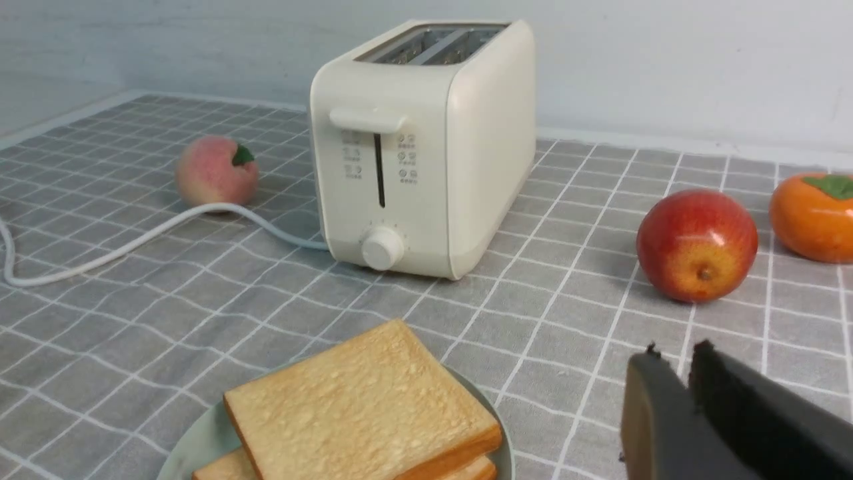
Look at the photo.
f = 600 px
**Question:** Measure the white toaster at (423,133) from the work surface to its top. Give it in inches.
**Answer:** 6.6

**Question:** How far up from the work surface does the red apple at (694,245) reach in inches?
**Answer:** 2.9

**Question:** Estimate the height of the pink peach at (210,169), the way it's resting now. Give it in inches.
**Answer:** 2.9

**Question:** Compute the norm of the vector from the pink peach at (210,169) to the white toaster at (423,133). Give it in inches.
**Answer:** 10.8

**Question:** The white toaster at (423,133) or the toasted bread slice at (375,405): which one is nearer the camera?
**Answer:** toasted bread slice

